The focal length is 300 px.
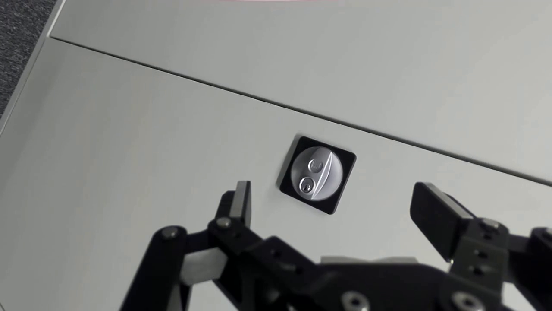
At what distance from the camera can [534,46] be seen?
1.090 feet

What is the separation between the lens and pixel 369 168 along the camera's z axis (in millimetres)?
380

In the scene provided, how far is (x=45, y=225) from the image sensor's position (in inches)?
25.68

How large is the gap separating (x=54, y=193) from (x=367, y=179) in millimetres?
677

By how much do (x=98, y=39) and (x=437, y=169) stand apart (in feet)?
2.628

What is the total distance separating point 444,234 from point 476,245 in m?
0.042

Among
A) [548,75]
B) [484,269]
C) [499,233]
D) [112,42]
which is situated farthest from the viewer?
[112,42]

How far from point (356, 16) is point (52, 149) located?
735 mm

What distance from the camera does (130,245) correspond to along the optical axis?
0.530 metres

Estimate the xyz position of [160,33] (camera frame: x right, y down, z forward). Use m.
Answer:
(-0.237, -0.260, 0.633)

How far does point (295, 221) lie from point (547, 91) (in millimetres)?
322

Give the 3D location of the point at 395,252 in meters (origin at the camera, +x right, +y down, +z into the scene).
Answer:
(0.146, 0.114, 0.347)

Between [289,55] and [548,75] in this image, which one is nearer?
[548,75]

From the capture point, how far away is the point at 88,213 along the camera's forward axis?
59.6 cm

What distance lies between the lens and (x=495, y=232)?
107 millimetres

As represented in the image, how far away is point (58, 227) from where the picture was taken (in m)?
0.631

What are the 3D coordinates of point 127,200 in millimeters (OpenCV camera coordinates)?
(-273, 86, 557)

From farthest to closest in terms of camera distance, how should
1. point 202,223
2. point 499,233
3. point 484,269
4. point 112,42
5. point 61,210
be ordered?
point 112,42
point 61,210
point 202,223
point 499,233
point 484,269

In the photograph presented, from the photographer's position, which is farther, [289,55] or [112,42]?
[112,42]

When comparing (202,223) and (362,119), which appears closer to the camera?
(362,119)

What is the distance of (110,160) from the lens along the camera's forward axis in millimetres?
604

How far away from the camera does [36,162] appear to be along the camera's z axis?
73.6 cm

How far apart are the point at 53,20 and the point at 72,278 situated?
76.5cm
